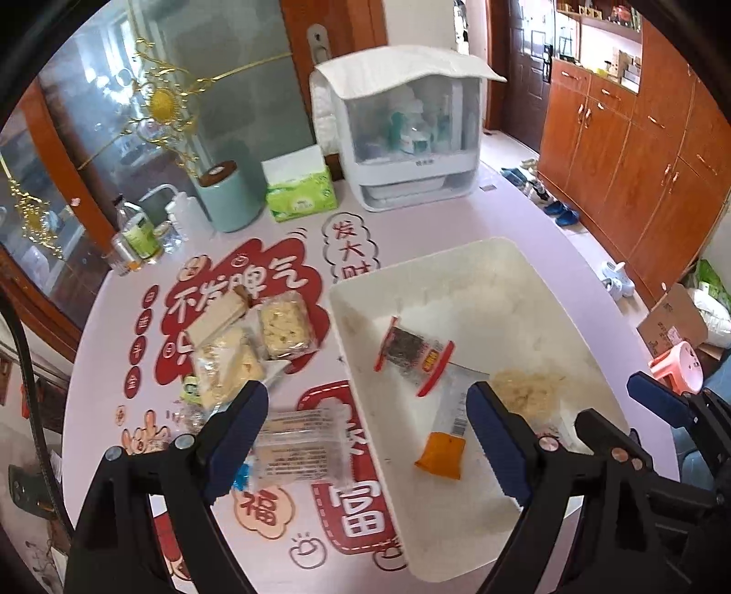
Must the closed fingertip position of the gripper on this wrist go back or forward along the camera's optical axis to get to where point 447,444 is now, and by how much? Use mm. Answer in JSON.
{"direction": "forward", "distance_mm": 127}

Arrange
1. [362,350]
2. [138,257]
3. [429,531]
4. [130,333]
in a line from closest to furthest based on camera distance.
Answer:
[429,531]
[362,350]
[130,333]
[138,257]

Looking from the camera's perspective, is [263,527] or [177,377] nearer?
[263,527]

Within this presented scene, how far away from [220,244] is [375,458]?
52.6 cm

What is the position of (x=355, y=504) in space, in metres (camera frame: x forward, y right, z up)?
(0.251, -0.009, -0.209)

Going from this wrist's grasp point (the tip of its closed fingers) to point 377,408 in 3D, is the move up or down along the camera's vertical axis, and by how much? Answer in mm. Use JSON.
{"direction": "down", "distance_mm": 77}

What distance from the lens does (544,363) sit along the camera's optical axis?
29.9 centimetres

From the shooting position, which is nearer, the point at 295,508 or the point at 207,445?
the point at 207,445

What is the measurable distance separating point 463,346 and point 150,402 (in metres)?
0.484

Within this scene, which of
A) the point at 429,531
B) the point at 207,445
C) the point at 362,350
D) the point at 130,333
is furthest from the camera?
the point at 130,333

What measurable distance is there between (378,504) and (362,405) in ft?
0.414

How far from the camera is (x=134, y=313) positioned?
0.462m

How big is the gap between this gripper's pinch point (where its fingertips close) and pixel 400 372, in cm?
20.2

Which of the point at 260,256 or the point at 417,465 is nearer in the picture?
the point at 417,465

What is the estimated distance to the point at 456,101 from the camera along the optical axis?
35.4cm

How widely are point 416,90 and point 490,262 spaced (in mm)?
295

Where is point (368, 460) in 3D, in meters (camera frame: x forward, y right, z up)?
(0.278, 0.005, -0.166)

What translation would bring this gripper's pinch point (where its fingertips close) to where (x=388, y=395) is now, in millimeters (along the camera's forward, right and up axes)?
(185, 29, -64)

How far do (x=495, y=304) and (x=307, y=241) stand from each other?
13.12 inches

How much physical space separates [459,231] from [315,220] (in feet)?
0.899

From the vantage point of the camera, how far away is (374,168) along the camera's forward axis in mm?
418

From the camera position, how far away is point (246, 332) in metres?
0.366

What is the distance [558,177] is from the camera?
1493 millimetres

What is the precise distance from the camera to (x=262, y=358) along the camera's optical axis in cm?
33.9

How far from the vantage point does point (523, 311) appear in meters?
0.330

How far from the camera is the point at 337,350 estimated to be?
36.2 centimetres

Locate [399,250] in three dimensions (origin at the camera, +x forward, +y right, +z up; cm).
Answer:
(44.9, 5.8, 9.7)
